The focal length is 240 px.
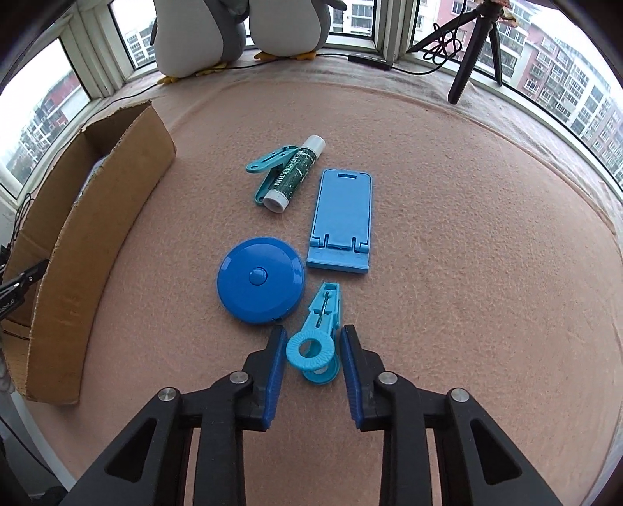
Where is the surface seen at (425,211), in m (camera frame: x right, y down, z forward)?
(0.080, -0.042, 0.154)

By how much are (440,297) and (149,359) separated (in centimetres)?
19.0

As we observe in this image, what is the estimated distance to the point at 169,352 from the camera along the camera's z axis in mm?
125

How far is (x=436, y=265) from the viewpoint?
140mm

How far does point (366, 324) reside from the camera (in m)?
0.129

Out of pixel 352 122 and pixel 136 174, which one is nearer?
pixel 136 174

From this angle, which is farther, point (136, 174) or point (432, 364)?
point (136, 174)

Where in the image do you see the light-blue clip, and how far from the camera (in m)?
[317, 331], 0.104 m

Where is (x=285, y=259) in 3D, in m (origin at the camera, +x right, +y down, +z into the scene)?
(-0.015, -0.006, 0.130)

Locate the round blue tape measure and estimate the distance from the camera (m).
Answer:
[259,286], 0.125 m

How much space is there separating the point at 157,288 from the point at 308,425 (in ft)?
0.426

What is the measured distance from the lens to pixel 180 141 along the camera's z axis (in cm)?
19.7

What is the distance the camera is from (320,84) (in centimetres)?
22.6

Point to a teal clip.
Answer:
(276, 158)

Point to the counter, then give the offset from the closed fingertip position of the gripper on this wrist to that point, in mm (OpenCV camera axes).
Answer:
(467, 253), offset (106, -48, 13)

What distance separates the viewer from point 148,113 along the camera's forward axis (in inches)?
4.99

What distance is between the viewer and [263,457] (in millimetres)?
103

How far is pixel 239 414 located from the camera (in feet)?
0.211

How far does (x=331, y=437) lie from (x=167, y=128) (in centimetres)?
33.3

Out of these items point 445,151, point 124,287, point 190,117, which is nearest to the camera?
point 124,287

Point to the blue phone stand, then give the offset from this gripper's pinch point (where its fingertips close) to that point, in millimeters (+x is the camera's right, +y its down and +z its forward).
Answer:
(340, 219), offset (17, -68, 19)

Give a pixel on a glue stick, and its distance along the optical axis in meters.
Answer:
(294, 173), 0.151 meters

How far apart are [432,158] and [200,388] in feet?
0.800
